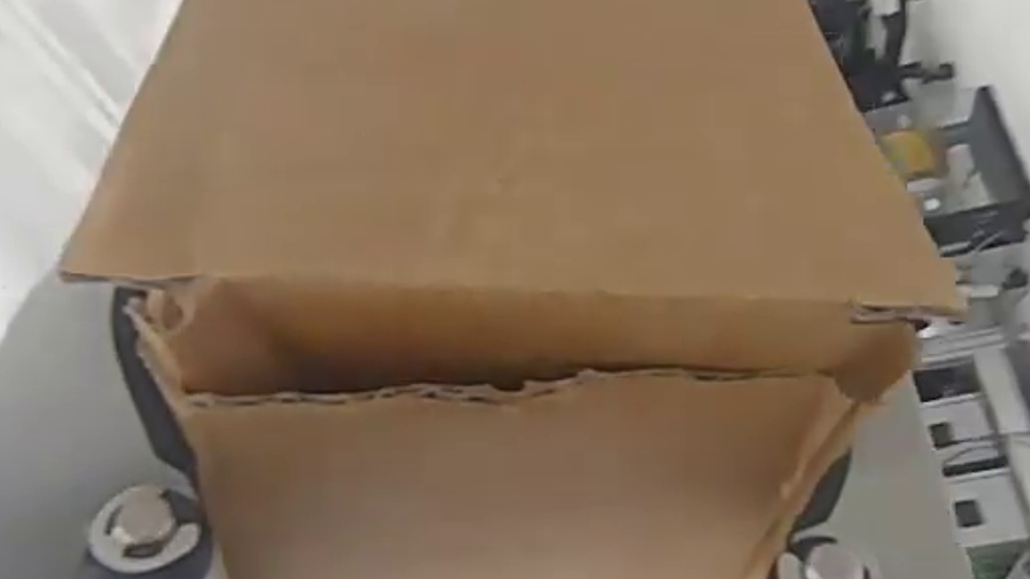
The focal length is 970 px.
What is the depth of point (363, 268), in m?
0.087
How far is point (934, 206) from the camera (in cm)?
295.4
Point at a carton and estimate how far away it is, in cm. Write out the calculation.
Location: (501, 208)
Opposite edges: (120, 293), (927, 319)
Size in pixels = √((927 - 120)² + (319 - 293)²) = 807 px
Actual size ≈ 7.7 cm
Depth = focal length · actual size / size in pixels = 970 · 7.7 / 807 = 9.3 cm
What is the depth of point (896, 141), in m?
3.097
